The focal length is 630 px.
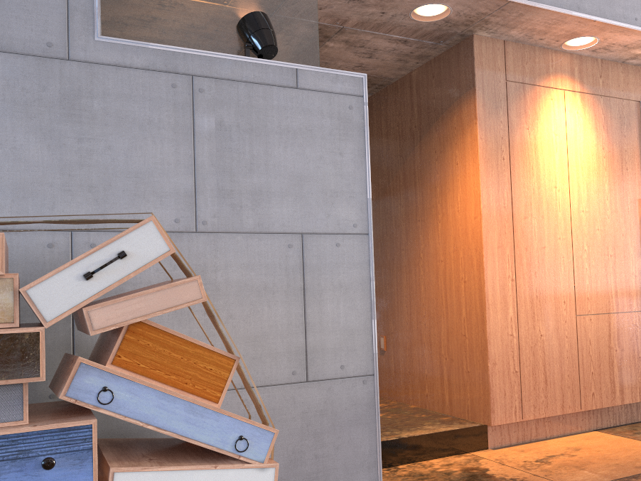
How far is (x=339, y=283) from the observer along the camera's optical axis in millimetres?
3037

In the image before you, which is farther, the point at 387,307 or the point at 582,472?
the point at 387,307

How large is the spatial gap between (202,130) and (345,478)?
5.74 feet

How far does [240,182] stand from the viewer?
288 cm

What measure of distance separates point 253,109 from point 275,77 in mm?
196

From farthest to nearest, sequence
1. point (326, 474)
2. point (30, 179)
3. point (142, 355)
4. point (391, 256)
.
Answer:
point (391, 256), point (326, 474), point (30, 179), point (142, 355)

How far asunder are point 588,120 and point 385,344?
2316 millimetres

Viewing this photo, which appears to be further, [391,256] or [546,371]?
[391,256]

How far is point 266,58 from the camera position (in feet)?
10.0

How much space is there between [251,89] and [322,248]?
2.64 feet

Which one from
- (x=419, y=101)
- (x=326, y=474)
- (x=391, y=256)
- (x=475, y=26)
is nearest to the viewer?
(x=326, y=474)

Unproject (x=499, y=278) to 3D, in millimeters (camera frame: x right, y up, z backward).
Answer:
(1170, -246, -4070)

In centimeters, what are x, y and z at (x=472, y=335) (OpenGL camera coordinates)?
(101, -63, -412)

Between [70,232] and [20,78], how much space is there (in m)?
0.63

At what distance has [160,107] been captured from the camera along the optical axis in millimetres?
2757

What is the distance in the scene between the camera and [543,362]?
4.17 meters

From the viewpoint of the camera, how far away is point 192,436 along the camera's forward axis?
6.42 ft

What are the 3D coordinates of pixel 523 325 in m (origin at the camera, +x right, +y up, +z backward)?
(1.35, -0.56, -4.12)

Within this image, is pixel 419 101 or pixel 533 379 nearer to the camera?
pixel 533 379

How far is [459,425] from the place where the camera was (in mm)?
3999

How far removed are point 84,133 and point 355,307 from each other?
1435 millimetres

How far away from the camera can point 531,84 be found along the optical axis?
4.35 m

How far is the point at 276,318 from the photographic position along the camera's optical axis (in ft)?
9.46
